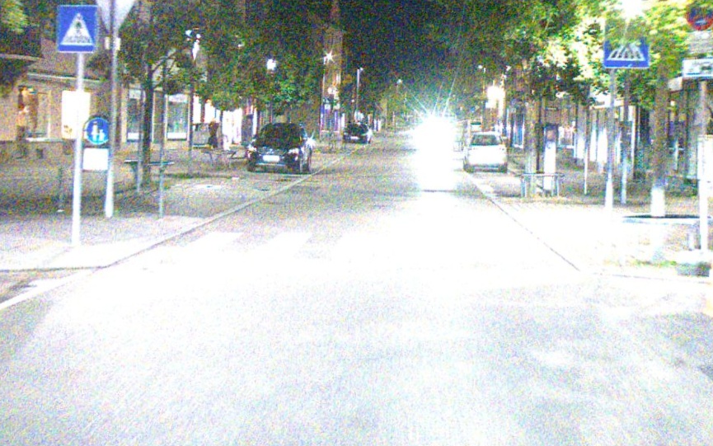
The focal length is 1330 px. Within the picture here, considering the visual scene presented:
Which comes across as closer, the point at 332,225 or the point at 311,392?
the point at 311,392

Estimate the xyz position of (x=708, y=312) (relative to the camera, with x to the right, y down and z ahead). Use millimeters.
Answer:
(3155, 768, 11819)

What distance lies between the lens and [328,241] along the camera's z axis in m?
19.8

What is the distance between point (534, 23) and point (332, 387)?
23331 millimetres

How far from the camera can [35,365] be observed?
9302 mm

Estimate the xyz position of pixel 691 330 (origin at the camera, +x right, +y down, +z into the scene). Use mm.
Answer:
(2747, 839, 10832)

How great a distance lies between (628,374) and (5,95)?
4029cm

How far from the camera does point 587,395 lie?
320 inches

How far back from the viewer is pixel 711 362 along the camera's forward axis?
928cm

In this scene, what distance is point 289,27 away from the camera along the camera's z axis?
6873 cm

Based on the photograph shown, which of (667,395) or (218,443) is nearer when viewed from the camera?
(218,443)

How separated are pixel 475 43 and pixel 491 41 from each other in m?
4.80

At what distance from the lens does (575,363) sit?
9273 millimetres

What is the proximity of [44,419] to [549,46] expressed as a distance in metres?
25.0

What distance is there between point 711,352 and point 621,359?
0.75 meters

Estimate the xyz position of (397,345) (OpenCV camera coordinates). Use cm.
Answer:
(31, 87, 1007)

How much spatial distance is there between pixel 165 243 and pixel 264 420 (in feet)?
38.3

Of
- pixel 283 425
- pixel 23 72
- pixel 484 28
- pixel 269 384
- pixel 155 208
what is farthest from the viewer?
pixel 23 72

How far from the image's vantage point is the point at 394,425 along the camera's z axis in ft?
24.0

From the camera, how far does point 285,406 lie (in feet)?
26.0

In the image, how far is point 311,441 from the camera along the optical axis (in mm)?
6983

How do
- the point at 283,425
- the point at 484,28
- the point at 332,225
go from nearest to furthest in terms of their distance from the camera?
the point at 283,425, the point at 332,225, the point at 484,28
